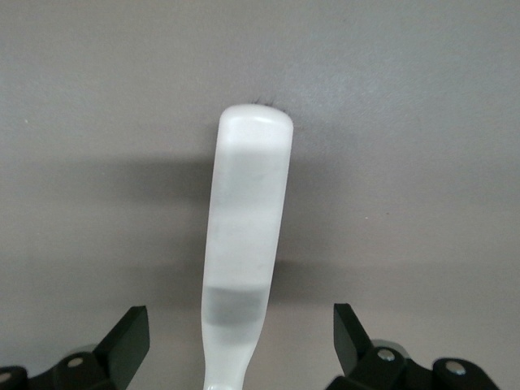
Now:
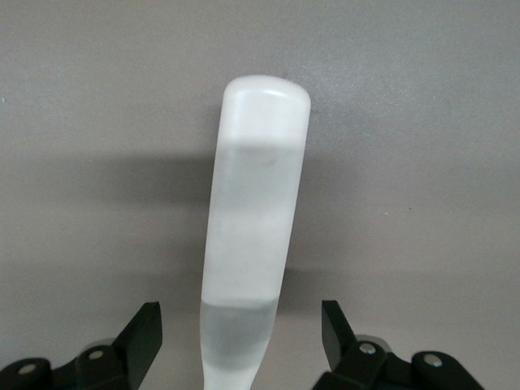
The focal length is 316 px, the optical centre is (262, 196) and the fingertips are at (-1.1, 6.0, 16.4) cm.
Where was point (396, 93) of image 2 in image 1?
[373, 112]
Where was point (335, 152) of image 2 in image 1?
[319, 164]
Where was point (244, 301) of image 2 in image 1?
[239, 290]
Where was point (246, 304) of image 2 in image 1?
[241, 292]
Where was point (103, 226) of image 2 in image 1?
[112, 223]
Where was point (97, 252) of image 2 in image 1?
[106, 246]
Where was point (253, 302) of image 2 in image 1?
[246, 291]
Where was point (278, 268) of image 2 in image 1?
[268, 266]
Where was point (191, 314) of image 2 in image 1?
[193, 303]
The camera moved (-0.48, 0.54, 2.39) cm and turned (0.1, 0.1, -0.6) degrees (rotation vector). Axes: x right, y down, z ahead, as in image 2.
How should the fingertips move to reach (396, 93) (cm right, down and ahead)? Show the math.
In image 1: (373, 112)
Lens distortion: small
With the camera's turn undone = (373, 112) rotated by (-0.1, -0.1, 0.6) degrees = (373, 114)
Parallax in x = 373 - 396 = -23 px
Pixels from centre = 373 - 262 = 111 px
Depth = (focal length * move right - pixels from centre * move ahead) / parallax = (316 * (-0.48) - 111 * 2.39) / (-23) = (-151.68 - 265.29) / (-23) = -416.97 / (-23) = 18.1 cm
Right of the camera = (x - centre x) * depth / focal length = (396 - 262) * 18.1 / 316 = 7.7 cm
Down from the camera = (y - centre y) * depth / focal length = (93 - 196) * 18.1 / 316 = -5.9 cm
Offset = (right, down, depth) - fingertips = (7.7, -5.9, 18.1) - (-1.1, 6.0, 16.4) = (8.8, -11.9, 1.7) cm
Between the fingers? no
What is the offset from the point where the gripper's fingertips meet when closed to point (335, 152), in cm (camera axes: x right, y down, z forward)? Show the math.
In image 1: (319, 164)
Lens distortion: small
With the camera's turn undone = (319, 164) rotated by (-0.1, -0.1, 0.6) degrees = (319, 165)
Parallax in x = 319 - 335 = -16 px
Pixels from centre = 319 - 262 = 57 px
Depth = (focal length * move right - pixels from centre * move ahead) / parallax = (316 * (-0.48) - 57 * 2.39) / (-16) = (-151.68 - 136.23) / (-16) = -287.91 / (-16) = 18.0 cm
Right of the camera = (x - centre x) * depth / focal length = (335 - 262) * 18.0 / 316 = 4.2 cm
Down from the camera = (y - centre y) * depth / focal length = (152 - 196) * 18.0 / 316 = -2.5 cm
Offset = (right, down, depth) - fingertips = (4.2, -2.5, 18.0) - (-1.1, 6.0, 16.4) = (5.3, -8.5, 1.6) cm
Between the fingers? no
